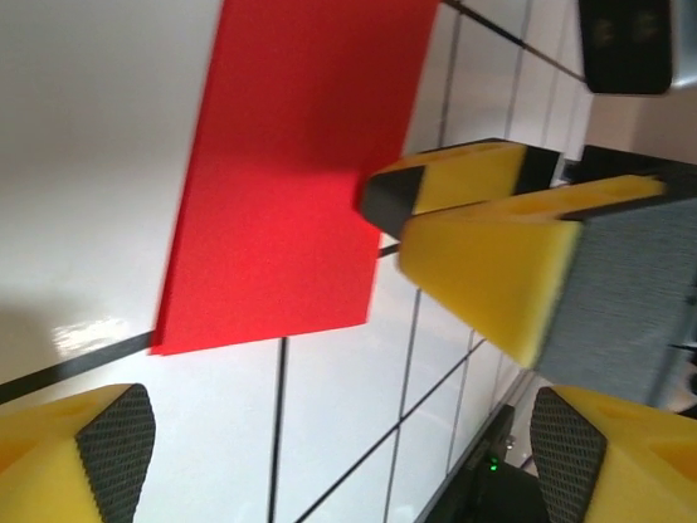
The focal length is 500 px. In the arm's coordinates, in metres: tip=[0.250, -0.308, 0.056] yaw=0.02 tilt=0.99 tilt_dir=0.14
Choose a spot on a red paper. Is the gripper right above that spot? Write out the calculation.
Red paper: at (330, 6)
Where the gripper would land: (176, 332)
Offset right in the picture ≈ 0.062 m
Offset up in the picture ≈ 0.074 m
Picture right, in the arm's axes = (cos(yaw), sin(yaw)) = (cos(0.02), sin(0.02)) = (1.000, 0.020)
Picture up, in the arm's axes = (-sin(yaw), cos(yaw)) = (-0.020, 1.000)
Move = offset right × picture right + offset up × picture up = 0.062 × (1.000, 0.020) + 0.074 × (-0.020, 1.000) = (0.061, 0.075) m
Goal = tip + move = (0.250, -0.308) + (0.061, 0.075) = (0.311, -0.233) m
Distance to move = √(0.061² + 0.075²) = 0.097 m
Lined up (within 0.02 m)? 0.097 ≥ 0.02, so no
